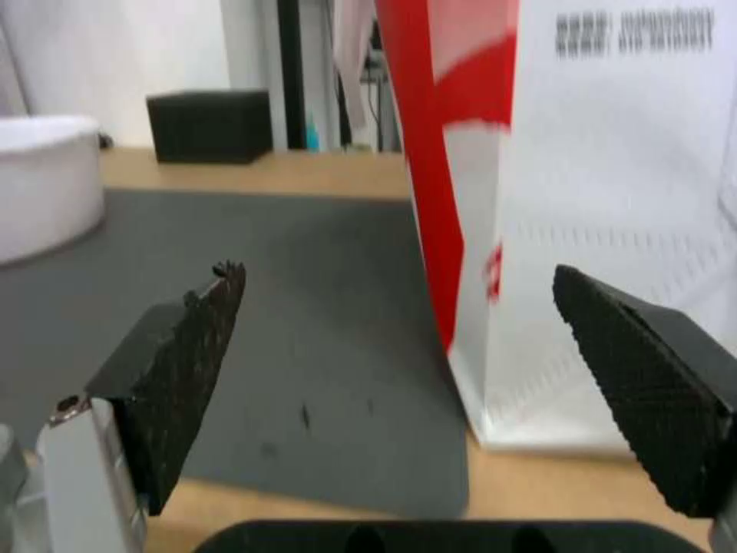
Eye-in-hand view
[request] Which is the more distant of the dark grey mat @ (292, 307) and pixel (335, 399)?
[reply] dark grey mat @ (292, 307)
[request] Which is the more distant of pixel (184, 58) and pixel (338, 240)?
[reply] pixel (184, 58)
[request] Which is the more distant of pixel (43, 164) and pixel (437, 369)?
[reply] pixel (43, 164)
[request] Which is the more distant of pixel (408, 240) and pixel (265, 491)?
[reply] pixel (408, 240)
[request] Length of the straight line joining pixel (338, 240) and the dark grey mat @ (292, 307)? (in meters)
[reply] 0.125
